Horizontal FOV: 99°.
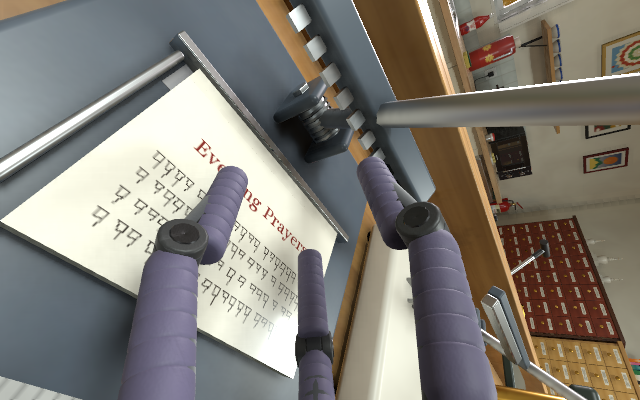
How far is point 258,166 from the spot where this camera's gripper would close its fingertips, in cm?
5.7

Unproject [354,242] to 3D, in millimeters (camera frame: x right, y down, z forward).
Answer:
(33, 41, 260)

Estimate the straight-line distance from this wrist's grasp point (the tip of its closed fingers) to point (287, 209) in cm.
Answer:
5.4

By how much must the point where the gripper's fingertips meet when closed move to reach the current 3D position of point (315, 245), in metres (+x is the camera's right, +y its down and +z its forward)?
(0.004, 0.025, 0.069)

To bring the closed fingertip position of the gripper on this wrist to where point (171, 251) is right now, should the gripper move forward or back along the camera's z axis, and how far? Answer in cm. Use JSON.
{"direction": "back", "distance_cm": 5.5}

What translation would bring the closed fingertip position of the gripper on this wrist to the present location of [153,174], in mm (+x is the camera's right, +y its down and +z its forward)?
(-65, -19, -12)

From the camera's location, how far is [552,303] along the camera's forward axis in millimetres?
2286

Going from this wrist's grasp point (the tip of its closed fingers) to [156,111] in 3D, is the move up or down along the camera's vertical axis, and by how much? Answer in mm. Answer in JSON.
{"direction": "up", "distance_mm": 48}

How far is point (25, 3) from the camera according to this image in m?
0.123

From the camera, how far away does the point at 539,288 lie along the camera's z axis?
7.898 feet

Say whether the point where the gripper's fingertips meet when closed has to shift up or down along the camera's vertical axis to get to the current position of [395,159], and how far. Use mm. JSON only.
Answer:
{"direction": "up", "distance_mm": 33}

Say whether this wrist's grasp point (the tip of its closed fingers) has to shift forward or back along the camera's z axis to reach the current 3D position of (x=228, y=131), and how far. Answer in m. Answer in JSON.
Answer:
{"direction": "forward", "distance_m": 0.024}

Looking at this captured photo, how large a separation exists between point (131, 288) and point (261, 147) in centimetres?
10.2

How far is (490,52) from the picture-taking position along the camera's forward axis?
6.570 feet

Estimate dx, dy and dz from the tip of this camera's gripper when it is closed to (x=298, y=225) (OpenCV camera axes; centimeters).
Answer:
(-0.8, 0.9, 5.8)

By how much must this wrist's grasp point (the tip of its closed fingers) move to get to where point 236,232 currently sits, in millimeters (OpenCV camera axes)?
(-38, 9, 16)

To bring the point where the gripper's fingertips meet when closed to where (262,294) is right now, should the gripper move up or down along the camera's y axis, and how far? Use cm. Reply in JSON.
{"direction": "down", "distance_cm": 4.4}

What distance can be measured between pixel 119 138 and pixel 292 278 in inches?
4.59

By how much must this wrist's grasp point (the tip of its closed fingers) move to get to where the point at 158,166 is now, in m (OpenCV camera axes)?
(-0.064, -0.023, -0.010)

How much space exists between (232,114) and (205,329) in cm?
11.4
